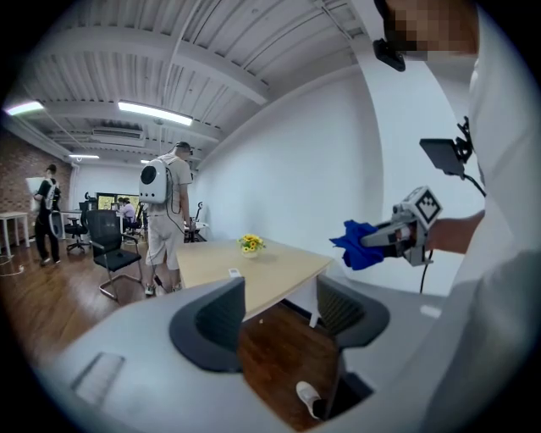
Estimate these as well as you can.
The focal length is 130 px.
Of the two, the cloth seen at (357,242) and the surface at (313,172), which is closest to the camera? The cloth seen at (357,242)
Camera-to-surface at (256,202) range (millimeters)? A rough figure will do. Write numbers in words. One thousand six hundred eighty-two millimetres
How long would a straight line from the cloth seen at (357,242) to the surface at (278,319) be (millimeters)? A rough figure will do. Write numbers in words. One thousand two hundred thirty-six millimetres
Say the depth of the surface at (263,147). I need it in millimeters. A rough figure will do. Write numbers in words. One thousand six hundred three millimetres
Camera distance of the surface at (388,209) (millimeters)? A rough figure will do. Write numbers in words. Six hundred seventy-nine millimetres
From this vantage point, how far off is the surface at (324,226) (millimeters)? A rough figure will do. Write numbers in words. One thousand twenty-four millimetres
